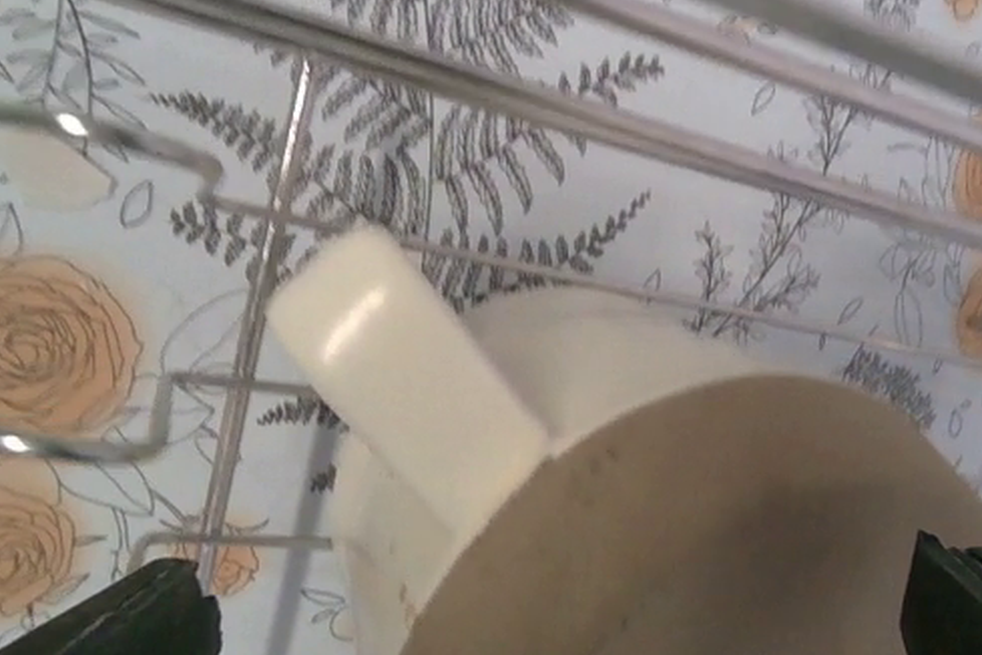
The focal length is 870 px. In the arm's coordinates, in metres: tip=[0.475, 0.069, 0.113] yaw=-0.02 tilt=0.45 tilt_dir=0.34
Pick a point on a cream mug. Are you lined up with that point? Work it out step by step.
Cream mug: pixel (651, 551)
Where the gripper would land: (579, 603)
Error right in the picture ≈ 0.007 m
Error up in the picture ≈ 0.007 m
Picture right, in the arm's axes = (cos(yaw), sin(yaw)) = (cos(-0.02), sin(-0.02)) = (1.000, -0.020)
Picture up, in the arm's axes = (-sin(yaw), cos(yaw)) = (0.020, 1.000)
Move = error right × picture right + error up × picture up = 0.007 × (1.000, -0.020) + 0.007 × (0.020, 1.000) = (0.007, 0.007) m
Goal = tip + move = (0.475, 0.069) + (0.007, 0.007) = (0.482, 0.076) m
Distance to move = √(0.007² + 0.007²) = 0.010 m
Lined up (within 0.02 m)? 0.010 < 0.02, so yes
